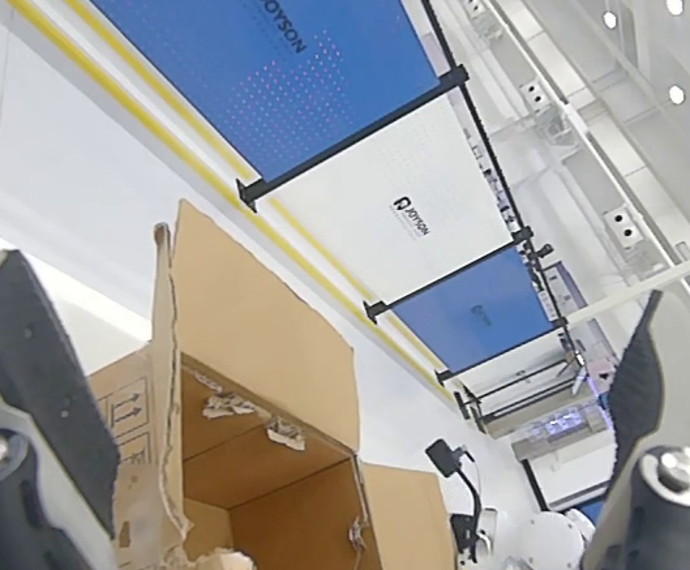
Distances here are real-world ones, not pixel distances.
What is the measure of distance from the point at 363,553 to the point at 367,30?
2.234 metres

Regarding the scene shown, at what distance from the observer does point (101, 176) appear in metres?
1.937

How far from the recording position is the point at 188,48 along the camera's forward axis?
2361 mm

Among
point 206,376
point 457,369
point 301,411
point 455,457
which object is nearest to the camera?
point 206,376

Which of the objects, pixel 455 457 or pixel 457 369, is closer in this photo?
pixel 455 457

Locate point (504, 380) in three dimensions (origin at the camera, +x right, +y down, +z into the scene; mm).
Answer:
(1441, 860, 5641)

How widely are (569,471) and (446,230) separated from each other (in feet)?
11.532

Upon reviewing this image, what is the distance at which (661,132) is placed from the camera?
730.9 centimetres

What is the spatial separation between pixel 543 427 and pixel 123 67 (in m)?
5.079

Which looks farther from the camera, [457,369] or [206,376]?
[457,369]

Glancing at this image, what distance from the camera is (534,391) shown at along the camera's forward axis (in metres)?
5.847

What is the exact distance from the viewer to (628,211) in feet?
22.224

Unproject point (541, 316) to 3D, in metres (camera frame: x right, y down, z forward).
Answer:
(1.448, 0.230, 4.575)

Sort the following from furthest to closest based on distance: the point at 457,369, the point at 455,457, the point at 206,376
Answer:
the point at 457,369
the point at 455,457
the point at 206,376

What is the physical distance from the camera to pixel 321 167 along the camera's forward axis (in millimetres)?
2980

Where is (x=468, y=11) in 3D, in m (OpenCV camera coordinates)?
(1.454, -3.213, 7.177)

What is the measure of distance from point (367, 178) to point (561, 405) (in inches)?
148.33

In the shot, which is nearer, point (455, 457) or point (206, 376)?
point (206, 376)

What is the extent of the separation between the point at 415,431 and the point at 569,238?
152.14 inches

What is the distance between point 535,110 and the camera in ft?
22.993

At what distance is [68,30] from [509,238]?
2.586 meters

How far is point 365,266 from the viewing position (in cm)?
369.9

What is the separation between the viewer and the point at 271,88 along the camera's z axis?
8.431ft
